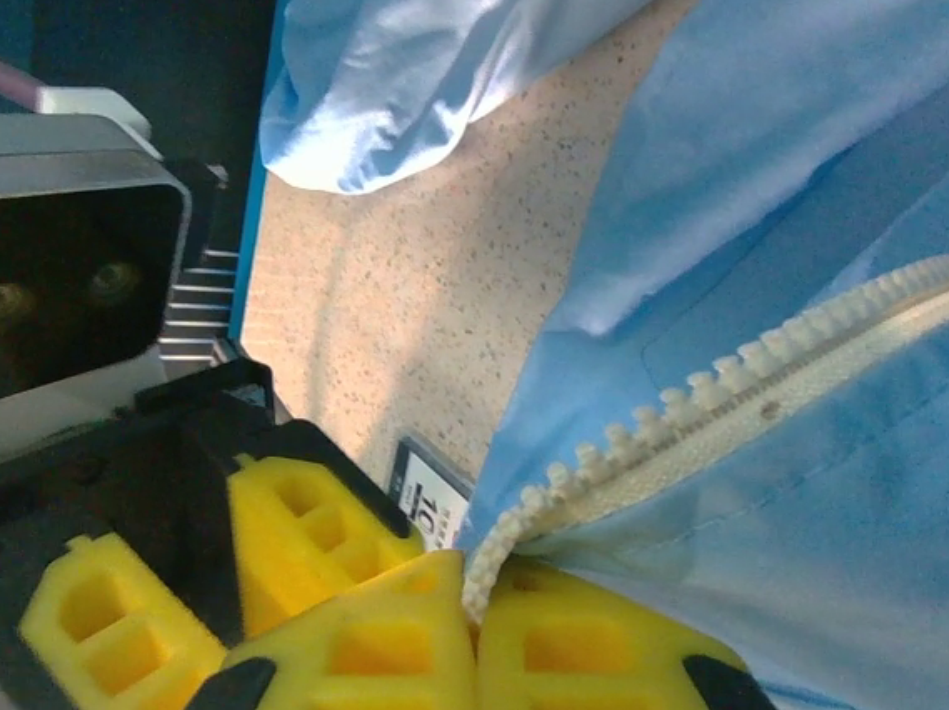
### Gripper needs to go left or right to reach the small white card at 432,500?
Left.

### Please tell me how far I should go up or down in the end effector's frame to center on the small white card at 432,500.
14.2 centimeters down.

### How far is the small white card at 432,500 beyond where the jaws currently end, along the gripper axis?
Approx. 18.9 centimeters.

